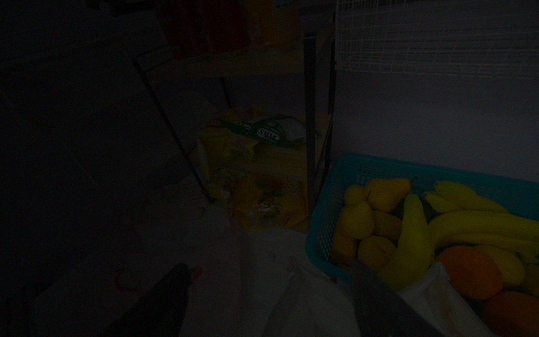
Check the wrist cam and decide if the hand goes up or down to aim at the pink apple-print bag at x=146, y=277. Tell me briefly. Needs to go down.
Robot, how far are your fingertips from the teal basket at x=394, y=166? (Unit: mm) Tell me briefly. Around 413 mm to the teal basket at x=394, y=166.
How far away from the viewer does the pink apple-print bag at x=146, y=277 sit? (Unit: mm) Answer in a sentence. Its depth is about 399 mm.
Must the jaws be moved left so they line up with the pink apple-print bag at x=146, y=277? Yes
